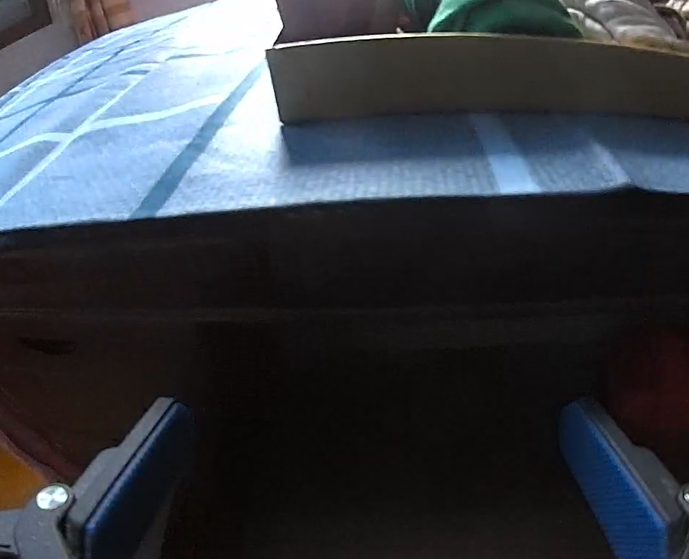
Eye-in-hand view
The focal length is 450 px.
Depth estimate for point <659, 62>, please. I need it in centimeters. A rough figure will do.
13
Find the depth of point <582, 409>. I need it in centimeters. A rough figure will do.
10
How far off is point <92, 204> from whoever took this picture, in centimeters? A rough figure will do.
14
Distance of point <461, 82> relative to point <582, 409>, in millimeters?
118
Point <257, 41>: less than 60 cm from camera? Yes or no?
yes
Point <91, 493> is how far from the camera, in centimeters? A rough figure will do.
7
